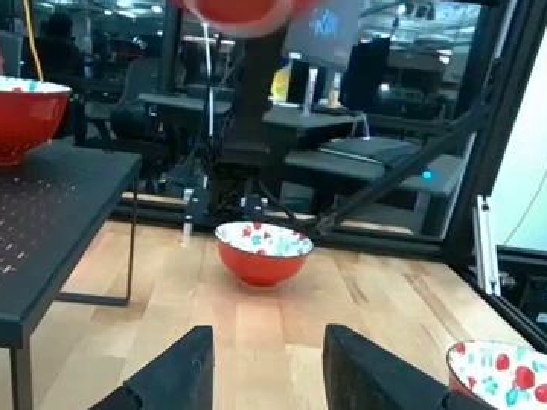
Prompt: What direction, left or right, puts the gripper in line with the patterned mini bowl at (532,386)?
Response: Right.

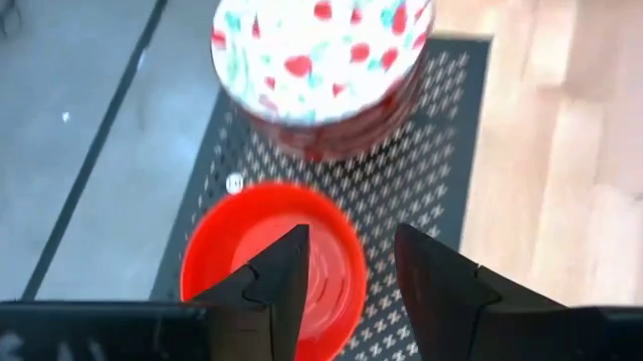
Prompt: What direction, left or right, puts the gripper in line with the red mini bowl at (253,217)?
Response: Left.

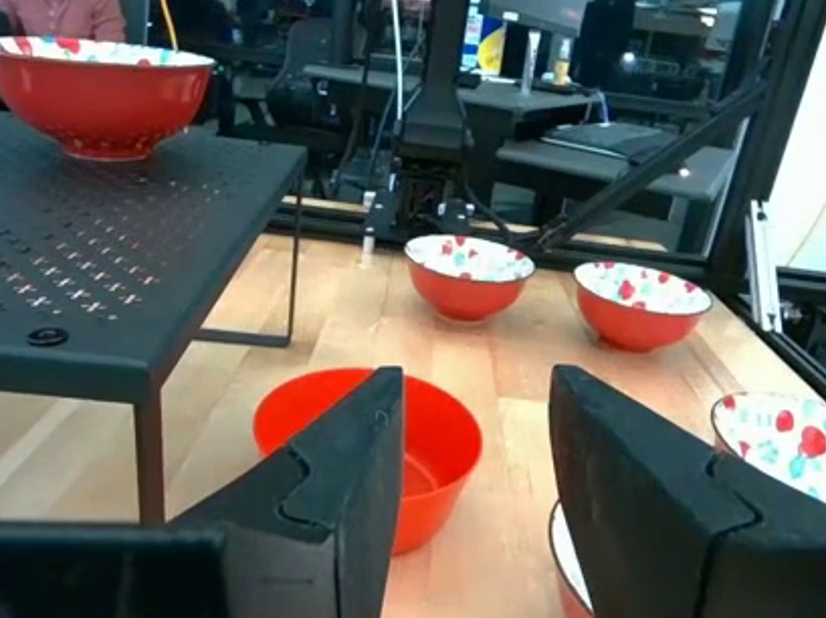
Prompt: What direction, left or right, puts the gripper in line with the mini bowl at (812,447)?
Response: Right.

